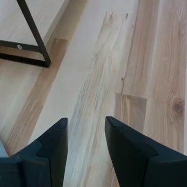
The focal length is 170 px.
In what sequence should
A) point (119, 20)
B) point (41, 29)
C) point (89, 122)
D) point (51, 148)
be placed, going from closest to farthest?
point (51, 148), point (89, 122), point (41, 29), point (119, 20)

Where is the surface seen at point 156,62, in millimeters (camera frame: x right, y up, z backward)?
(89, 45, -256)

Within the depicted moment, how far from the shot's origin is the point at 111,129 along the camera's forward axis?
0.092 m

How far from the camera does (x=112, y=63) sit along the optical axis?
25.7 cm

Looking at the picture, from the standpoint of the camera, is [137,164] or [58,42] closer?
[137,164]

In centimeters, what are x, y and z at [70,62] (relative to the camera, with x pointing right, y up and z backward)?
(-3.7, 4.9, -26.2)

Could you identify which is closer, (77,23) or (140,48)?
(140,48)

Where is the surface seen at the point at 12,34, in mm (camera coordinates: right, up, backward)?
(-119, 86, -233)

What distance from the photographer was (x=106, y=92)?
0.234m

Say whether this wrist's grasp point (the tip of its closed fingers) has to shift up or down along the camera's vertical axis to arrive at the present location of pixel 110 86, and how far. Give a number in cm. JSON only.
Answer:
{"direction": "up", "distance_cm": 3.1}

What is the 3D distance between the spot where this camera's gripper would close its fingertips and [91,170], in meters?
0.101

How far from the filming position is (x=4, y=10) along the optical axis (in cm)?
26.3

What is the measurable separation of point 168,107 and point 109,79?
82 mm

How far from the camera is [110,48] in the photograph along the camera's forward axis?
27.2cm

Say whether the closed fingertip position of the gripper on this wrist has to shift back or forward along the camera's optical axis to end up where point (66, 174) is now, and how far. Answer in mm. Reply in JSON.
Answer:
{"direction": "forward", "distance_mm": 75}

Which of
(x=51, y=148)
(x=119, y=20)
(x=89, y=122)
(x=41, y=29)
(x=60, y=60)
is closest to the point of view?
(x=51, y=148)

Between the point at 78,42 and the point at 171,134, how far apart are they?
0.189 m

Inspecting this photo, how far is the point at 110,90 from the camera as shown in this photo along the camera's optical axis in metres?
0.235

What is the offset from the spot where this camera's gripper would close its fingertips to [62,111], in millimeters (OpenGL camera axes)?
(-36, -4, -112)

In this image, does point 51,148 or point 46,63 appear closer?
point 51,148

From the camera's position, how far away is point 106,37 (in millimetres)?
283

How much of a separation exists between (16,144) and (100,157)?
0.343 ft

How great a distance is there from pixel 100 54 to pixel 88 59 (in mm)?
21

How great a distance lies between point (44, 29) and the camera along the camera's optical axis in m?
0.234

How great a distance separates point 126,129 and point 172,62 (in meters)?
0.200

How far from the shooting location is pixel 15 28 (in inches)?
9.43

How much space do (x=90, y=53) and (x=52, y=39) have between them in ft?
0.251
